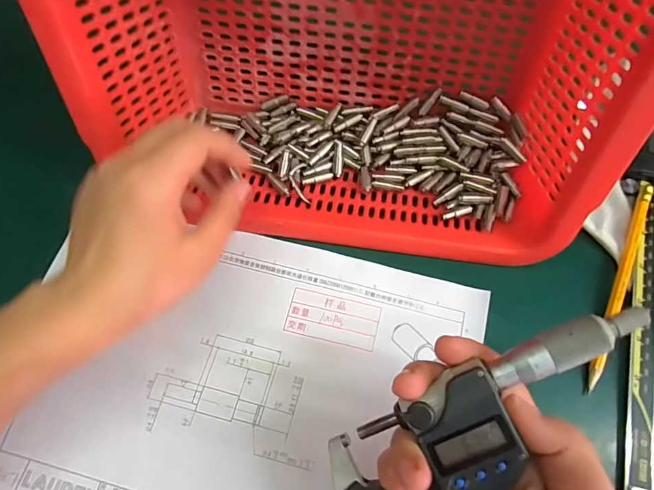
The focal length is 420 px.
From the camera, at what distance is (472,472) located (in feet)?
0.572

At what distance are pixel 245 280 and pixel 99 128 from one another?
5.05 inches

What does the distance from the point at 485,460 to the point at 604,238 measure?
194 mm

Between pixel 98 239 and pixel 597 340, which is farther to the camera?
pixel 98 239

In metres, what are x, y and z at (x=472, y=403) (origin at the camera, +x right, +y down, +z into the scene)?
(0.064, 0.070, 0.179)

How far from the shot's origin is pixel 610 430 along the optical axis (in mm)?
245

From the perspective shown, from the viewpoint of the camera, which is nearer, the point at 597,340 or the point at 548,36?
the point at 597,340

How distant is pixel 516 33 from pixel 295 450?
0.294 metres

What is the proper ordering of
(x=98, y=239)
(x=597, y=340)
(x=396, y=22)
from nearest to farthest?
(x=597, y=340)
(x=98, y=239)
(x=396, y=22)

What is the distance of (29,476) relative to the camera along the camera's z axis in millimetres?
246

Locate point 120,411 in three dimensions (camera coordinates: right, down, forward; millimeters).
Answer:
(-128, 104, 260)

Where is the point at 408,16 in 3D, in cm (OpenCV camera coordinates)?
(5.3, -14.6, 27.6)

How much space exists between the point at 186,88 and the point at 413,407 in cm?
27.4

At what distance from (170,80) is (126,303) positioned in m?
0.175

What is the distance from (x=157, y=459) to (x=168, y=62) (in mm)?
258

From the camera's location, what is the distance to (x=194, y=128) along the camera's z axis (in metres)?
0.212

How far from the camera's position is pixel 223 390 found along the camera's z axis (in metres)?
0.264

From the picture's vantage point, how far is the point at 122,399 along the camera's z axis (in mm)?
263

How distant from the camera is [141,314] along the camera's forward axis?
0.209 m

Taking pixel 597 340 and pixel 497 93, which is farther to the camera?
pixel 497 93

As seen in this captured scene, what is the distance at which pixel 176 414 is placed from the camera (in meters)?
0.259

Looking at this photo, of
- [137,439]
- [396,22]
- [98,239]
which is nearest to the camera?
[98,239]

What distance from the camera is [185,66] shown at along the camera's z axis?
1.026ft
